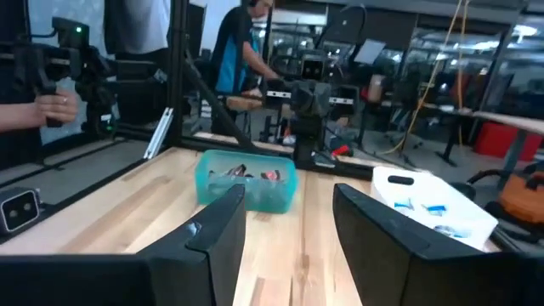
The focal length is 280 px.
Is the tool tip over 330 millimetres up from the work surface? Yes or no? No
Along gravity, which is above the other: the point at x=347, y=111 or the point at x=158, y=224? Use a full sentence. Of the point at x=347, y=111 and the point at x=158, y=224, the point at x=347, y=111 is higher.
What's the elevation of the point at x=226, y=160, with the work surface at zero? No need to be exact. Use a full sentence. The point at x=226, y=160 is 45 millimetres above the work surface.
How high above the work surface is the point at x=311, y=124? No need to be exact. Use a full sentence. The point at x=311, y=124 is 120 millimetres above the work surface.
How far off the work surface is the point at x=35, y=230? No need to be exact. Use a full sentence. Relative to the work surface, the height of the point at x=35, y=230 is 0 millimetres.
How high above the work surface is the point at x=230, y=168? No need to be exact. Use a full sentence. Measured up from the work surface, the point at x=230, y=168 is at 28 millimetres.
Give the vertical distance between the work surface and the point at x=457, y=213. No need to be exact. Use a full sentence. The point at x=457, y=213 is 46 millimetres above the work surface.
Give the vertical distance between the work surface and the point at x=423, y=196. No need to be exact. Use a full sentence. Relative to the work surface, the height of the point at x=423, y=196 is 32 millimetres.
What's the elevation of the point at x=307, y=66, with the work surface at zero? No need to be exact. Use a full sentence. The point at x=307, y=66 is 254 millimetres above the work surface.
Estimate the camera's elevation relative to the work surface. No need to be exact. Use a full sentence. The camera is 263 millimetres above the work surface.
